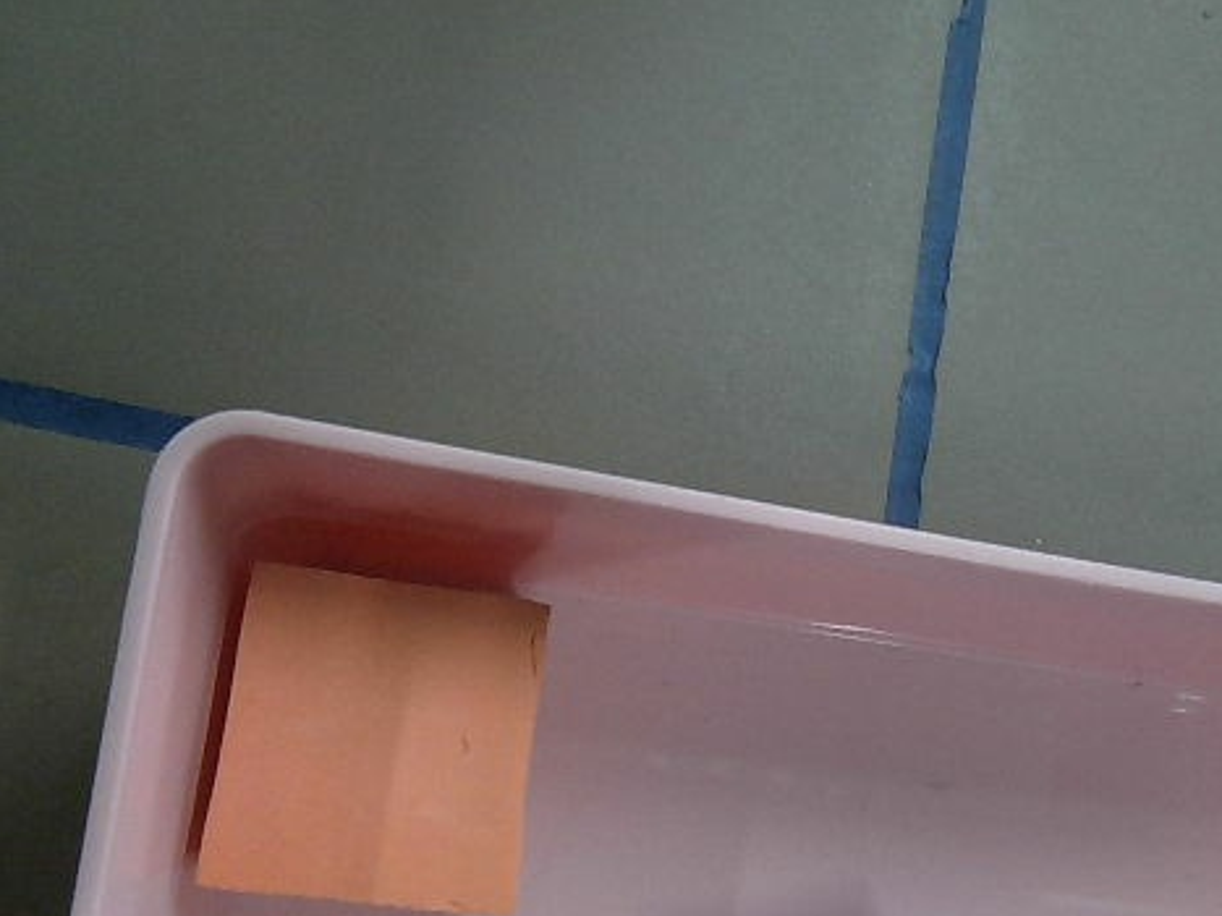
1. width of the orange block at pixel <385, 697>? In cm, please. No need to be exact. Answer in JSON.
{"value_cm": 6}
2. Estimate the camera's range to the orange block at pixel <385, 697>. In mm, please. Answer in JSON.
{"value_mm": 241}
